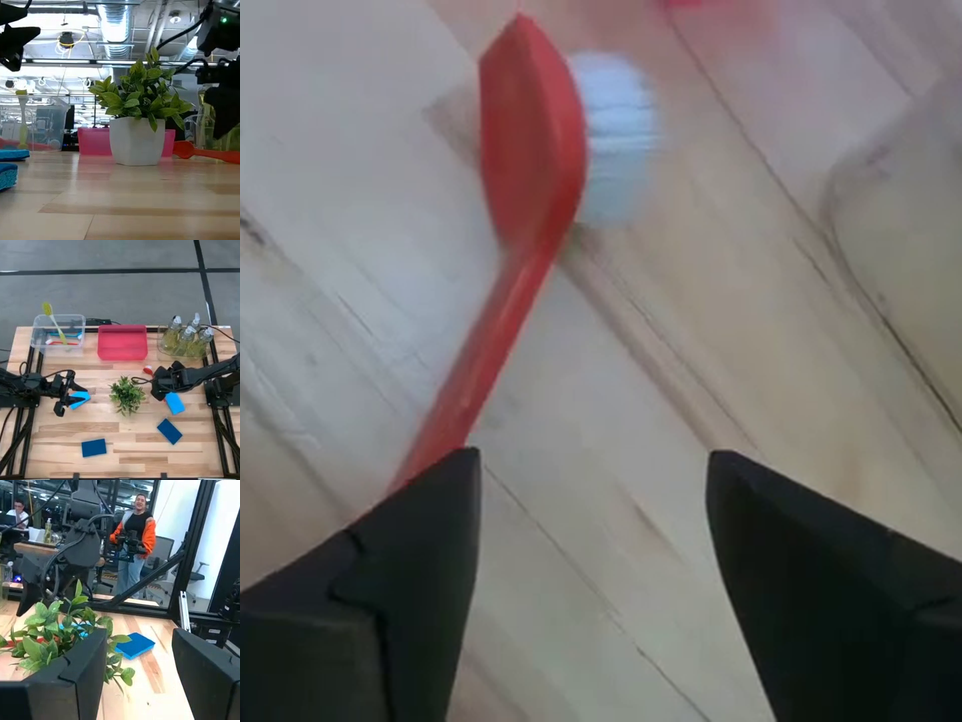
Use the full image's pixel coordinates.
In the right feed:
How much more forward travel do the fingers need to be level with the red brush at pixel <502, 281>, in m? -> 0.053
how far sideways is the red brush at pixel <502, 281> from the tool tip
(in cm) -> 1.8 to the left
